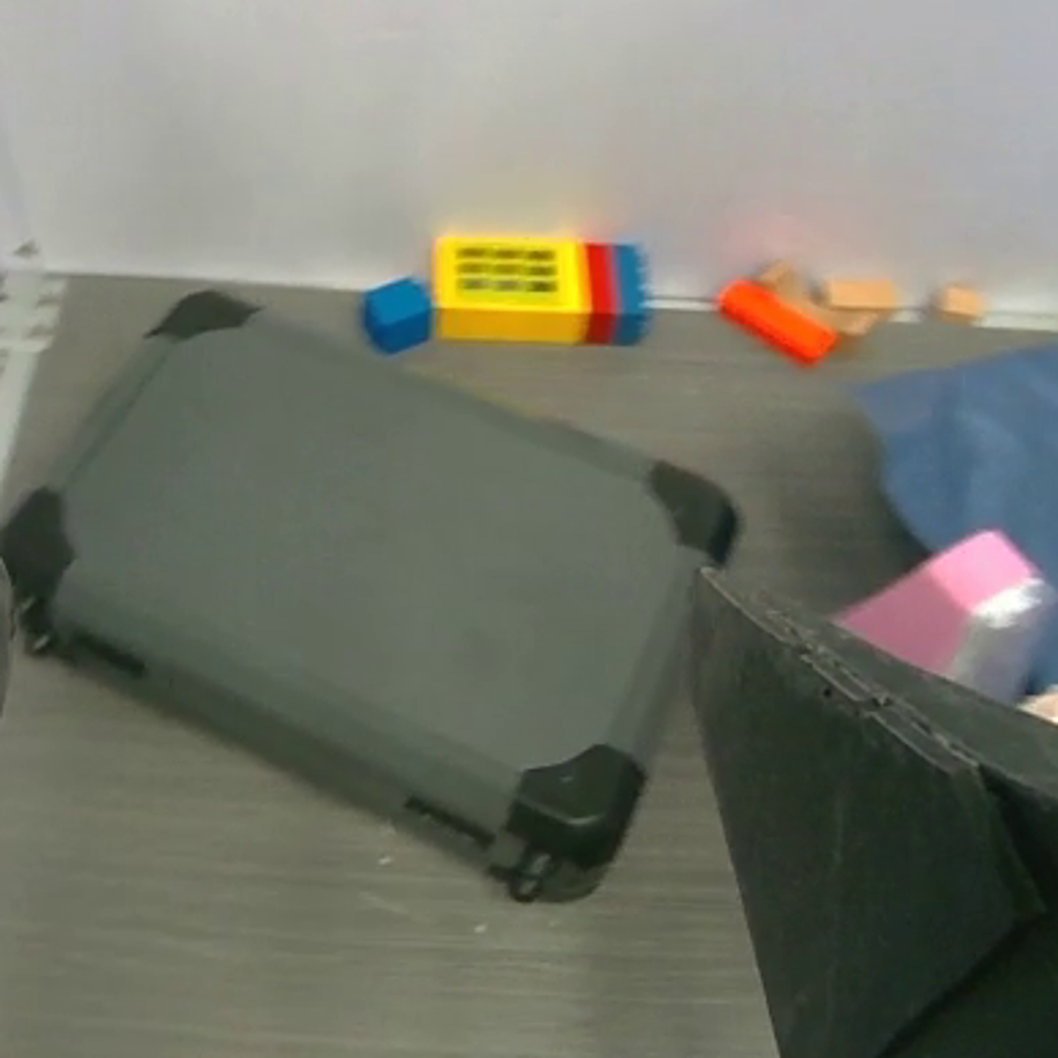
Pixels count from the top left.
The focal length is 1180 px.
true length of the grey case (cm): 32
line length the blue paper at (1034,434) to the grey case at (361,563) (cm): 44
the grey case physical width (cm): 21
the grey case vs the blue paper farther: blue paper
